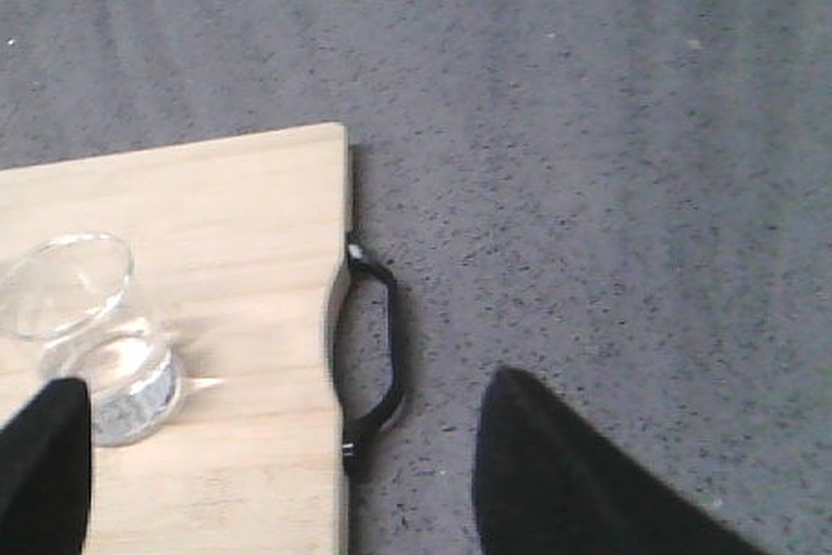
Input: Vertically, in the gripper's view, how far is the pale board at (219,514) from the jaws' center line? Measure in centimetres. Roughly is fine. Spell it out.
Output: Down by twelve centimetres.
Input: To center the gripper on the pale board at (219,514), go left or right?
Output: Left.
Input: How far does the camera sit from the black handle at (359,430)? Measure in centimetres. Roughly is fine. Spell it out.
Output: Thirty centimetres.
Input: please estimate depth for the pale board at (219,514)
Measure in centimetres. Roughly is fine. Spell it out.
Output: Twenty-eight centimetres.
